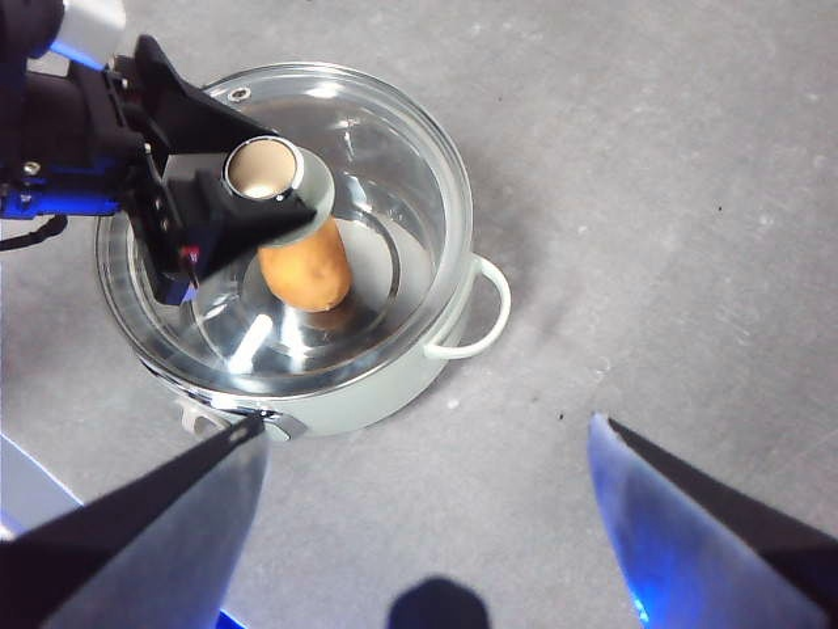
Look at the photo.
planar fingertip move to the lid at (393, 171) (inches): left 1, up 0
the orange-brown potato at (308, 269) side relative to gripper (left/right): left
end effector approach offset of the lid at (393, 171) (inches): 13
remaining stroke from the jaw tips to the orange-brown potato at (308, 269) (inches): 11
